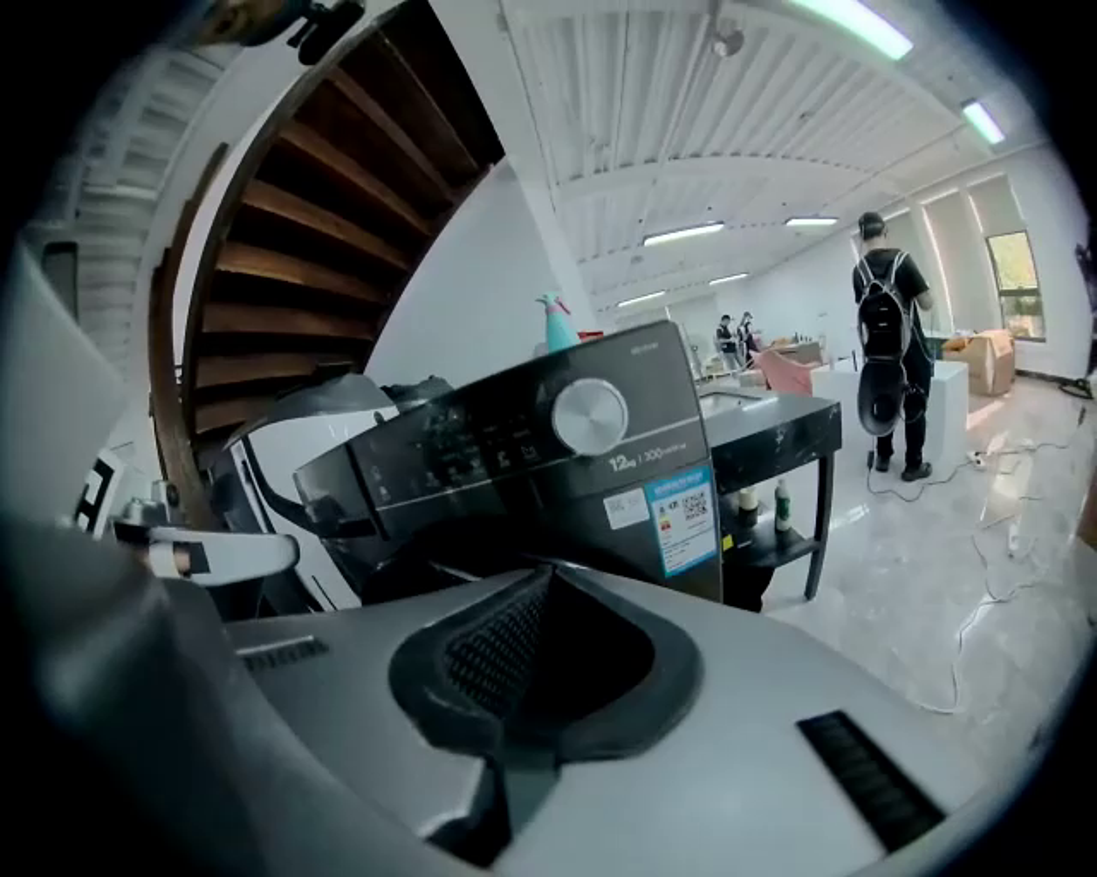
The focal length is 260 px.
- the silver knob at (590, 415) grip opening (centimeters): 6.5
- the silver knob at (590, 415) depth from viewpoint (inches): 8.4
